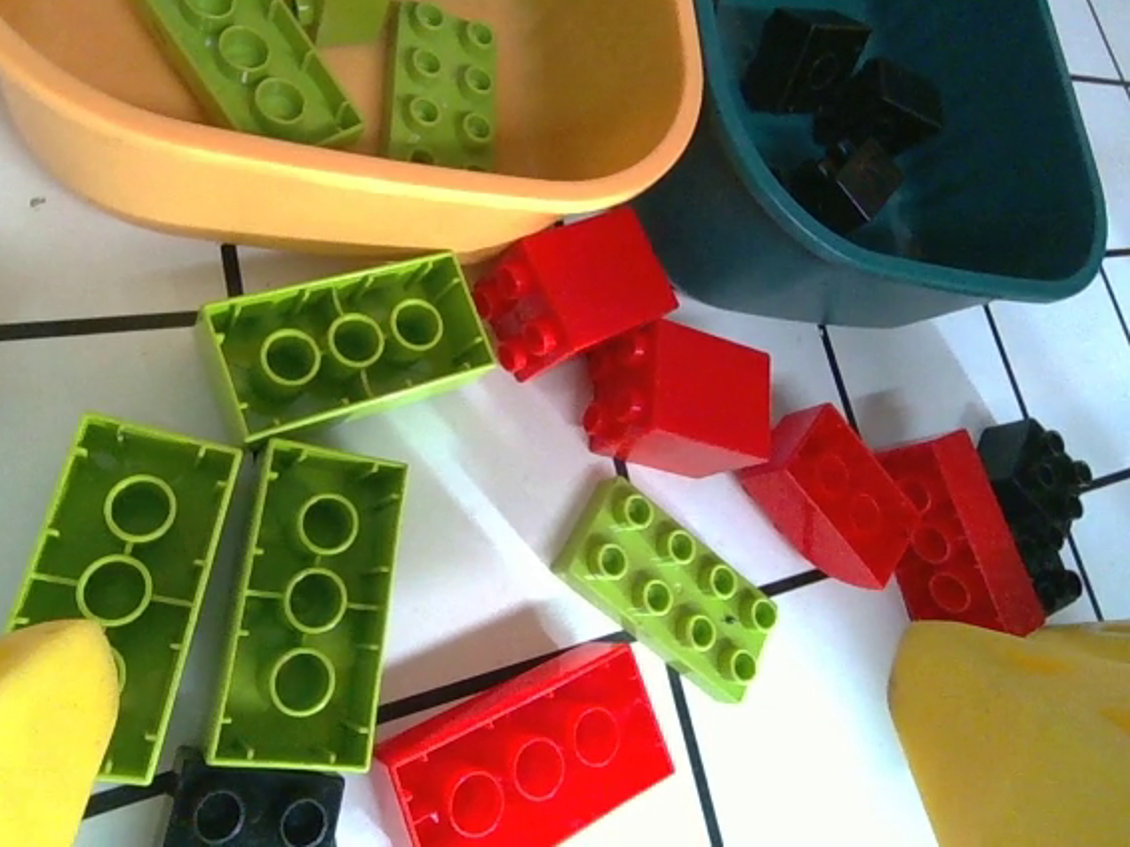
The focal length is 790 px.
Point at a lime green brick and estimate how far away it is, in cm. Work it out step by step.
Location: (626, 559)
Edge pixels: (580, 519), (756, 662)
Size in the image = √((756 − 580)² + (662 − 519)²) = 227 px
Physical size ≈ 6.2 cm
Distance from the camera = focal length × physical size / size in the image = 790 × 6.2 / 227 = 21.6 cm
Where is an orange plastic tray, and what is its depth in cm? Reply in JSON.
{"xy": [586, 0], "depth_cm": 22.9}
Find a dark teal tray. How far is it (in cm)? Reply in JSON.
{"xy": [995, 218], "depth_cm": 28.1}
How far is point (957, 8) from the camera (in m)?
0.301
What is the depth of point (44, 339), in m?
0.175
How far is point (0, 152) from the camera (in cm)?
18.2
